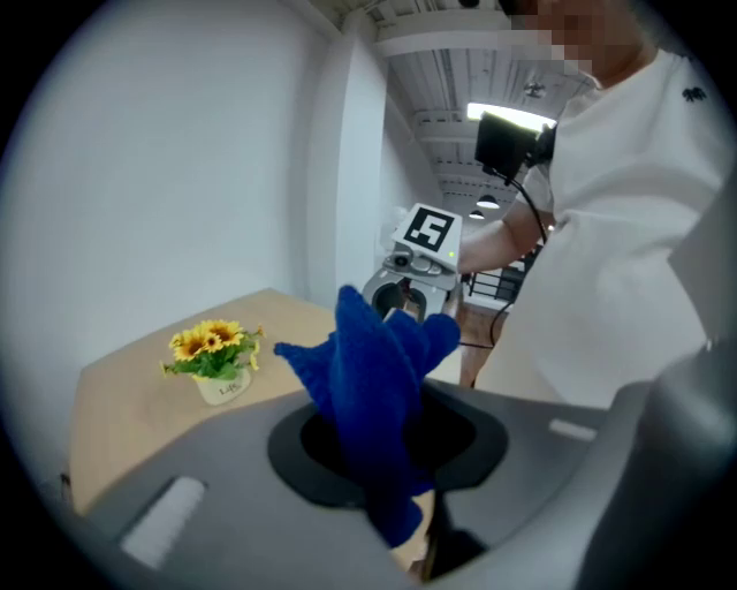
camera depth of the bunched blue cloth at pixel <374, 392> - 66 mm
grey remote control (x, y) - Not found
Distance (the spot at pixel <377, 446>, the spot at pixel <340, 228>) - 1005 mm
